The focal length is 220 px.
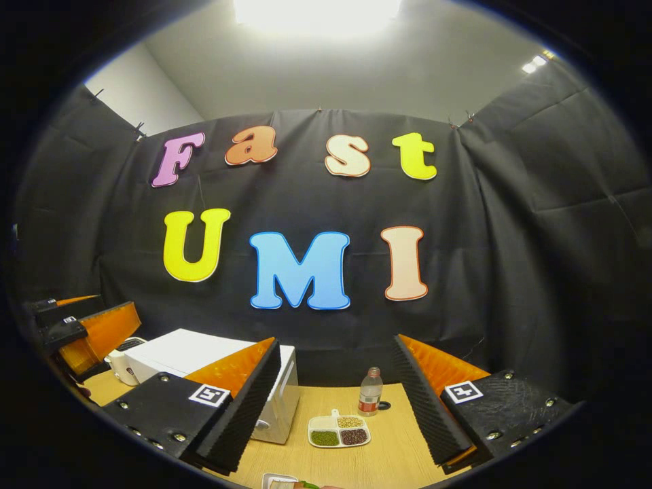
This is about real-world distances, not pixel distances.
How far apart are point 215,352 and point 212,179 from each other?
26.64 inches

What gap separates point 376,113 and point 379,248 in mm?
708

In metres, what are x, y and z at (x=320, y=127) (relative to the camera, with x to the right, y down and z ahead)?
(-0.025, -0.548, 0.773)

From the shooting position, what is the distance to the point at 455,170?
740 mm

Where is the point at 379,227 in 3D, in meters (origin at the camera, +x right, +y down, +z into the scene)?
(0.182, -0.065, 0.721)

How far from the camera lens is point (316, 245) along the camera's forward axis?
0.707m

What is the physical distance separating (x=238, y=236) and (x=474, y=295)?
0.867 metres

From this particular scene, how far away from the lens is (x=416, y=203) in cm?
73.6

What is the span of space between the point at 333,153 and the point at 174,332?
0.896 m

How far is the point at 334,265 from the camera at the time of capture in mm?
699

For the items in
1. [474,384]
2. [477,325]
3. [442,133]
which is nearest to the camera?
[474,384]

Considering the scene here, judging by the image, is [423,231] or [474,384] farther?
[423,231]

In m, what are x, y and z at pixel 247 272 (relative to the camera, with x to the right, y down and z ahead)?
(-0.263, 0.106, 0.685)

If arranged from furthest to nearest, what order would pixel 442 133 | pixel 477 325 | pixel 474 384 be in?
pixel 442 133, pixel 477 325, pixel 474 384

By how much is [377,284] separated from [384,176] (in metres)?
0.444

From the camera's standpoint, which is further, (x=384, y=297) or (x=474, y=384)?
(x=384, y=297)

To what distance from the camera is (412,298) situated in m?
0.681

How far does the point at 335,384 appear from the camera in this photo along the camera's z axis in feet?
2.029

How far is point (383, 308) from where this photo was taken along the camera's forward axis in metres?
0.677

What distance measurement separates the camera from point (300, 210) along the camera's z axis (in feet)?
2.366

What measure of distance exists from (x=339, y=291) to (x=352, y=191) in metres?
0.393

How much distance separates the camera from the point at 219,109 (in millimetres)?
1697
